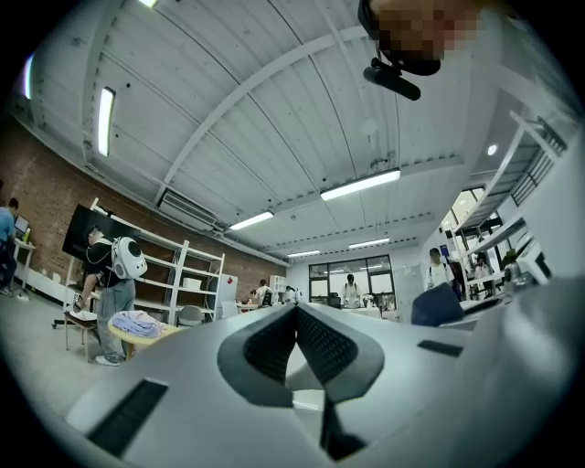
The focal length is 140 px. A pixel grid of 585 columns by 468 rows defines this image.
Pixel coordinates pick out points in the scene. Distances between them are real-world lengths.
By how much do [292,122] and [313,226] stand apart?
266.1 cm

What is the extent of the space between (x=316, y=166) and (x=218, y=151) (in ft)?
4.86

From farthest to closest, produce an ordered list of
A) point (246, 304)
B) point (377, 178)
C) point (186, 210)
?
point (246, 304) > point (186, 210) > point (377, 178)

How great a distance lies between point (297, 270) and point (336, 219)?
3573 millimetres

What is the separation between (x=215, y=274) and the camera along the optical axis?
9.685 feet

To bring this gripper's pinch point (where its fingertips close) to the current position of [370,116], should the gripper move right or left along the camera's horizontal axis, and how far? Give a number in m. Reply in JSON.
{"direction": "right", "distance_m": 0.896}

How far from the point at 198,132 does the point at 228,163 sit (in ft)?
2.25

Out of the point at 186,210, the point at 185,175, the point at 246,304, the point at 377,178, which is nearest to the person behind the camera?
the point at 377,178

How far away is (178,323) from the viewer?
5.684ft

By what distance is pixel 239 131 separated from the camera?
146.0cm

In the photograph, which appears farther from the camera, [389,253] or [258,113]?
[389,253]

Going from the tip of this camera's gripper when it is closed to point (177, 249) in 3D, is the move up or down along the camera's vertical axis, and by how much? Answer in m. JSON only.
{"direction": "down", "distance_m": 0.311}

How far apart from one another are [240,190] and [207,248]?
2.15 m

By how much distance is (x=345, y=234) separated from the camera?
3.96m

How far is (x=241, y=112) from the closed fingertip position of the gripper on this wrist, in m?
1.96

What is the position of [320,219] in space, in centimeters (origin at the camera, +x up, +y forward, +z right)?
(35.7, 342.5, 66.4)

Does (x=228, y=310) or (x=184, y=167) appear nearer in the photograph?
(x=184, y=167)

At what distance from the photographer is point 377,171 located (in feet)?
5.70

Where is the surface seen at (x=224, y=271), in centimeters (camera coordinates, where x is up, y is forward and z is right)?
(-112.4, 386.2, -210.6)

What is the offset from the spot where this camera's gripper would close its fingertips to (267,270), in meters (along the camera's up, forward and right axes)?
(-1.449, 5.475, -1.112)

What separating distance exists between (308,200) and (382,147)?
1.48 metres

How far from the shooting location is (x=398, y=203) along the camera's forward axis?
8.611 feet

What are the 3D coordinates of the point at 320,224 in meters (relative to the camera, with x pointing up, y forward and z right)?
(0.257, 3.638, 0.704)

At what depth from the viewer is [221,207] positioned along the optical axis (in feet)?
9.81

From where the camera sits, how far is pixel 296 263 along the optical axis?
6348mm

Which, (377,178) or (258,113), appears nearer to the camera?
(258,113)

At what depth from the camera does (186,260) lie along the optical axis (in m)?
2.92
